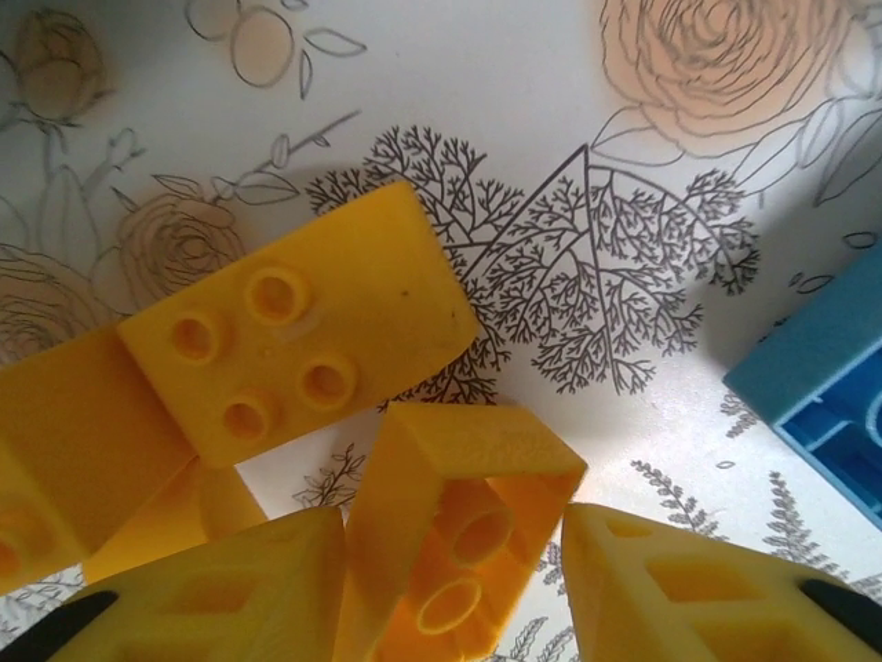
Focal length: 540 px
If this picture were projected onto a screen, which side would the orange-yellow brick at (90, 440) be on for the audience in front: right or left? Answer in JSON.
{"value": "left"}
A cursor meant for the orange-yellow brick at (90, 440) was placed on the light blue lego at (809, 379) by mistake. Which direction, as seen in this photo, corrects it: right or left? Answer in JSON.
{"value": "left"}
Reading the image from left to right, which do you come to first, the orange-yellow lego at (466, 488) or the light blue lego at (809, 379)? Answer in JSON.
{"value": "the orange-yellow lego"}
